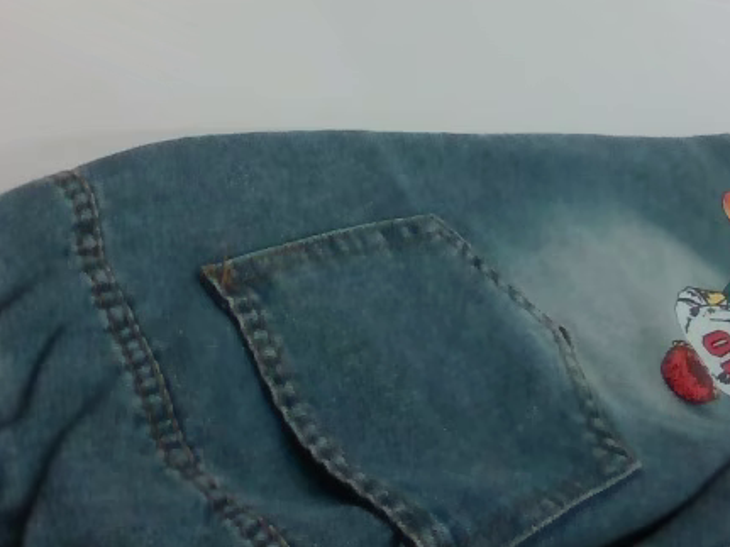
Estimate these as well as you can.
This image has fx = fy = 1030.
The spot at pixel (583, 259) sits 44 cm from the camera.
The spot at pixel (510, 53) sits 53 cm from the camera.
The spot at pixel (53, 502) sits 25 cm from the camera.
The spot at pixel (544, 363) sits 39 cm from the camera.
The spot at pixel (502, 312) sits 39 cm from the camera.
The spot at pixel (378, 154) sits 40 cm from the camera.
